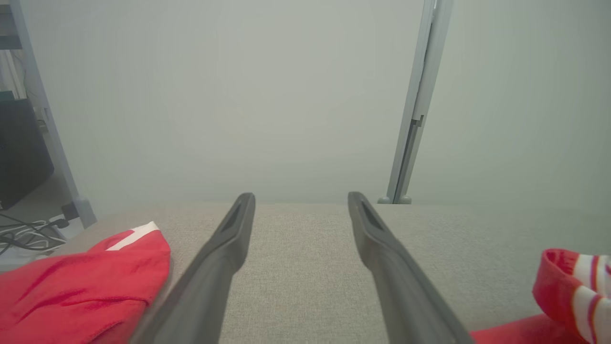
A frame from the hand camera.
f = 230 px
[INFO] depth to the surface at column 167, row 47: 556 mm
[INFO] depth to the surface at column 515, row 173: 763 mm
[INFO] depth to the surface at column 327, row 255: 305 mm
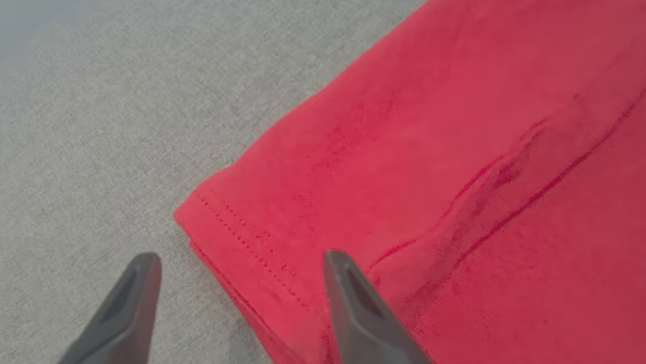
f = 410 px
[INFO] depth to the surface at column 194, row 125: 194 mm
[INFO] depth to the surface at column 593, row 75: 161 mm
[INFO] depth to the surface at column 478, row 63: 177 mm
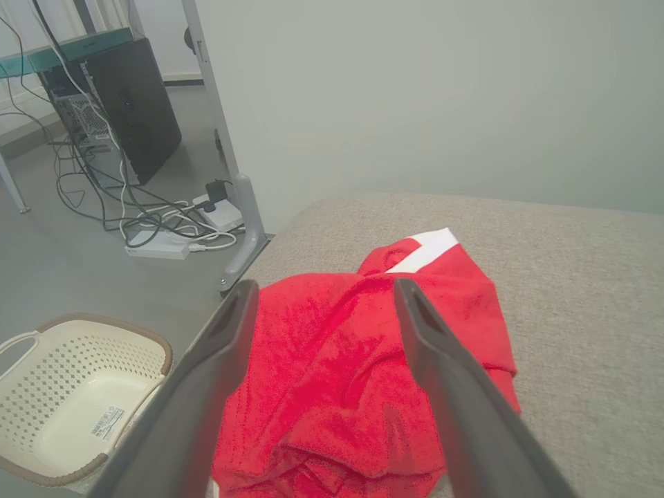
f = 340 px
[INFO] depth to the surface at column 364, row 286: 209 mm
[INFO] depth to the surface at column 514, row 52: 505 mm
[INFO] depth to the surface at column 241, row 26: 592 mm
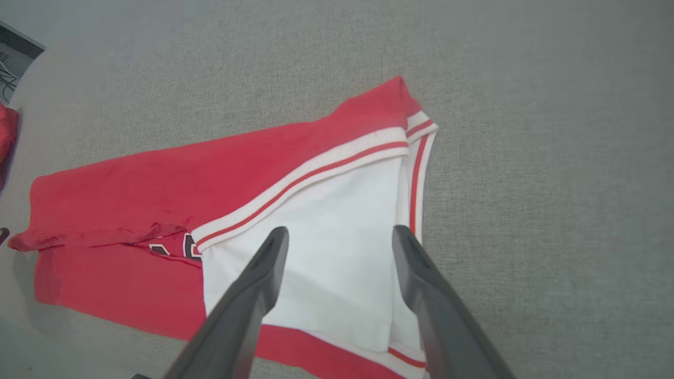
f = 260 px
[INFO] depth to the surface at column 232, row 216: 183 mm
[INFO] depth to the surface at column 310, row 148: 166 mm
[INFO] depth to the surface at column 503, row 237: 149 mm
